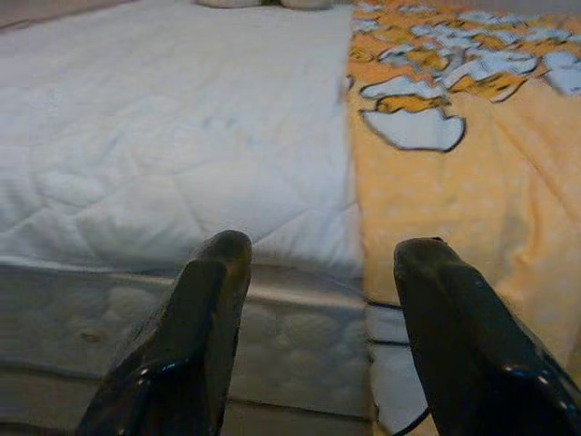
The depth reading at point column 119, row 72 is 667 mm.
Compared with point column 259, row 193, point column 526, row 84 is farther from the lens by 166 mm.
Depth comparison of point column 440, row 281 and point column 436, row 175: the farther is point column 436, row 175.
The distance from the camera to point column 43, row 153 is 448 mm.
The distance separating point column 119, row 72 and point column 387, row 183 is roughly 547 mm.
